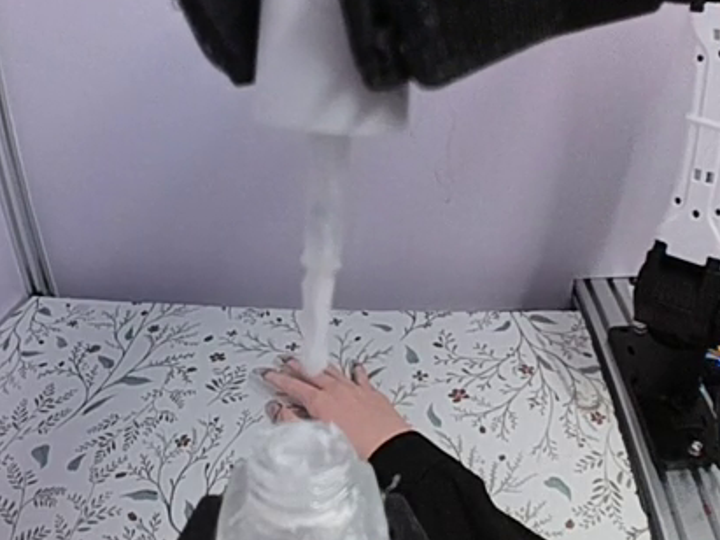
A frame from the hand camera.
In terms of distance to the camera, between point x=13, y=437 and point x=557, y=55 the larger belongs to point x=557, y=55.
The real-world distance between point x=13, y=437 and point x=463, y=407 is approximately 42 centimetres.
Measured point to point, point x=543, y=191 and point x=225, y=246 are 40 centimetres apart.
Of point x=69, y=444 and point x=715, y=512, the one in front from the camera's view is point x=715, y=512.
From the camera's viewpoint, the closer of point x=225, y=246 and point x=463, y=407 is point x=463, y=407.
The distance between the lens and point x=543, y=191 is 67 centimetres.
